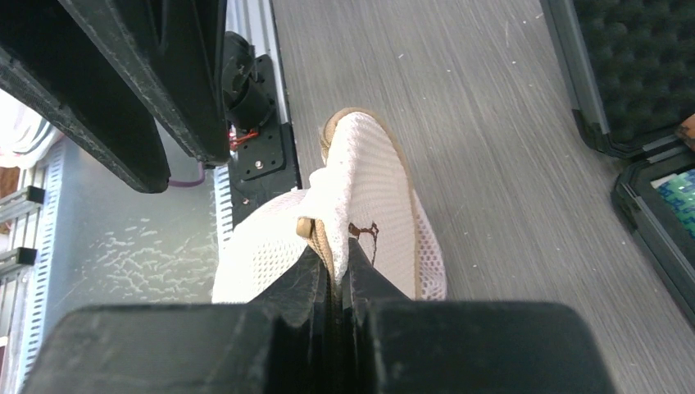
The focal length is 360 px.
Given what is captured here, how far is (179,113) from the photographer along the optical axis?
102mm

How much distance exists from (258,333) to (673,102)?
0.395 metres

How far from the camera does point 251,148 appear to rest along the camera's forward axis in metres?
0.498

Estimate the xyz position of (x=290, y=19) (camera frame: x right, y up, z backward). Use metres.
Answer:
(-0.084, 0.291, -0.565)

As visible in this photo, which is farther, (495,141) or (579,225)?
(495,141)

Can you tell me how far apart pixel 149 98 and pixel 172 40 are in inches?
0.76

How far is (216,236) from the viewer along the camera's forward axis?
1.581ft

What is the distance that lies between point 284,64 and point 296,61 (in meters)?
0.020

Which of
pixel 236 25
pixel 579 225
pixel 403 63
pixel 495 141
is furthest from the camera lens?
pixel 236 25

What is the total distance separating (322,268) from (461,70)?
0.402 meters

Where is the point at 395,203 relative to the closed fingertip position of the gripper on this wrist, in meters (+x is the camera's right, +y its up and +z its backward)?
(0.029, 0.017, -0.025)

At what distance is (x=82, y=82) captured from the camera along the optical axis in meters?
0.111

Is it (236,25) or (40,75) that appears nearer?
(40,75)

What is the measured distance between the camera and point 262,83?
0.529 m

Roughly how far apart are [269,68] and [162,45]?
468 mm

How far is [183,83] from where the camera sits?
105 mm

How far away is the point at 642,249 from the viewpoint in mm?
307

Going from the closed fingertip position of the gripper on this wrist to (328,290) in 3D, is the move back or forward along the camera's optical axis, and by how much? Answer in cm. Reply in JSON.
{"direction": "back", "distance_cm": 5.4}

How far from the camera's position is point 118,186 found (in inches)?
23.01

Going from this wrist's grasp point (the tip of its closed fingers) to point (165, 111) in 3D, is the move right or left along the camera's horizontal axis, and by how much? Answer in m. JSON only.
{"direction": "left", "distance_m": 0.048}

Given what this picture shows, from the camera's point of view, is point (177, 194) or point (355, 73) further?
point (177, 194)

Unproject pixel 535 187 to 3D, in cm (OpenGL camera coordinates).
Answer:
(19.8, 1.4, -36.2)

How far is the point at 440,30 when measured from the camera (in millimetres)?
459

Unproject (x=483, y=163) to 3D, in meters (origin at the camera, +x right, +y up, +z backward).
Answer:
(0.154, 0.041, -0.388)

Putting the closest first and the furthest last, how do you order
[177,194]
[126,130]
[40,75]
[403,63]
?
[40,75], [126,130], [403,63], [177,194]

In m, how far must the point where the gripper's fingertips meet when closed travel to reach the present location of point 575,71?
0.274

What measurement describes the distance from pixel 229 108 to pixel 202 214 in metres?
0.155
